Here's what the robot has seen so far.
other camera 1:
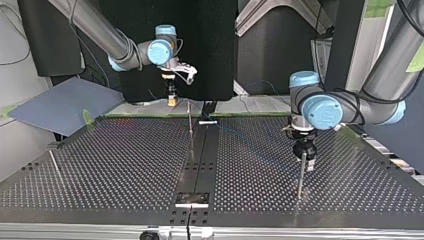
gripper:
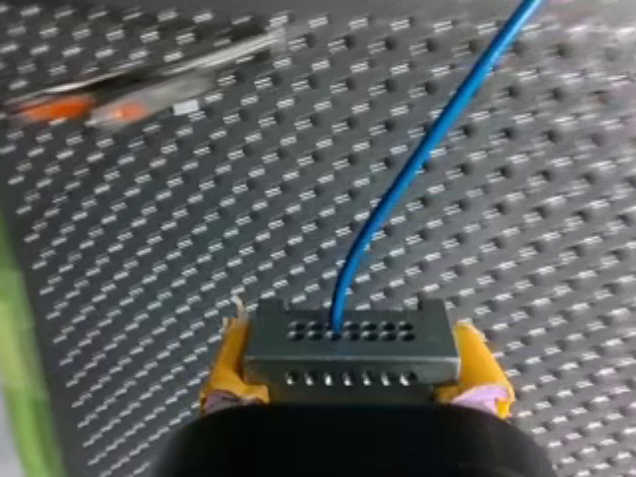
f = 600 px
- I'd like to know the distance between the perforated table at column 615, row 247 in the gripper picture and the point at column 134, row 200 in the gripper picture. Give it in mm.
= 272
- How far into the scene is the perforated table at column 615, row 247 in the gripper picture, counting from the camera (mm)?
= 302
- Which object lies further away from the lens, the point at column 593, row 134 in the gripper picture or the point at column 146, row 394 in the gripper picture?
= point at column 146, row 394 in the gripper picture
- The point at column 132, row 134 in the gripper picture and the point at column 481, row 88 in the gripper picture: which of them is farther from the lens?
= point at column 132, row 134 in the gripper picture
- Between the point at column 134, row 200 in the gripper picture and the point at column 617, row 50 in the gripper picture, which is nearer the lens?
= point at column 617, row 50 in the gripper picture
